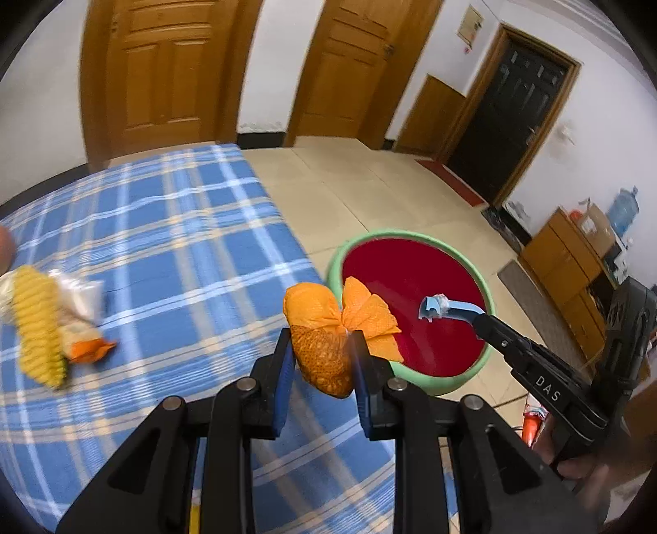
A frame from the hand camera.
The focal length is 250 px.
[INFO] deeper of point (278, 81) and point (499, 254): Point (499, 254)
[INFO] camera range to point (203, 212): 9.9 inches
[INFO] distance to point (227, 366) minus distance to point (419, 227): -49.7 inches
